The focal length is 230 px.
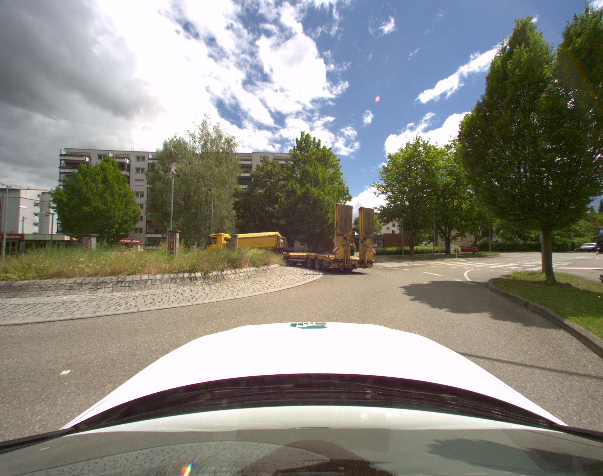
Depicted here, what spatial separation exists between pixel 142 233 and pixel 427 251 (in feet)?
195

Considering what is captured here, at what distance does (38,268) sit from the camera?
6606mm

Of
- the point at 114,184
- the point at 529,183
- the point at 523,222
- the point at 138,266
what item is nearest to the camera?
the point at 138,266

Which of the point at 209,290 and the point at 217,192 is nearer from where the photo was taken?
the point at 209,290

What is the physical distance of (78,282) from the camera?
611 centimetres

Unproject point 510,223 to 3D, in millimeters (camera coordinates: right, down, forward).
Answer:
(7800, -509, 8610)

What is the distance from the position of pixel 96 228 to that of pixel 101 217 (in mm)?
1245

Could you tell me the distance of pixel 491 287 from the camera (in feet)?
25.0

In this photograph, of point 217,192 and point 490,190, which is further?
point 217,192

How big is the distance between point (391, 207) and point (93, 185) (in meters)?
33.3

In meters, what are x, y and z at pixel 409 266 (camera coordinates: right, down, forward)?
(8.05, 2.31, 17.55)

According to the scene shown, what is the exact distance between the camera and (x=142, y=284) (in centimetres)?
637

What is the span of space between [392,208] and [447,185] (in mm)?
6627

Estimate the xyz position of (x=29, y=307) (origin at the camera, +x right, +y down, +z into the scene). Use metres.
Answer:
(-6.00, 1.51, 4.89)

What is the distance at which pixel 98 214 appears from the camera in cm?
2003

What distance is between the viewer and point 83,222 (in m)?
20.0

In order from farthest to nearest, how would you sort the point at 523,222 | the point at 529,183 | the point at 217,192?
the point at 217,192 > the point at 523,222 > the point at 529,183

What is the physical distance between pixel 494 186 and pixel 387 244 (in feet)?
117

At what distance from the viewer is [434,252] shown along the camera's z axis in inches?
1544

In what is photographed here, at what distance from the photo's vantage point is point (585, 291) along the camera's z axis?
6.53 meters

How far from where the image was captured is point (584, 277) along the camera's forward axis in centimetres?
961

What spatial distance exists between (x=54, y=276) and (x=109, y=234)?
1886cm

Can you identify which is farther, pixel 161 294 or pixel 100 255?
pixel 100 255
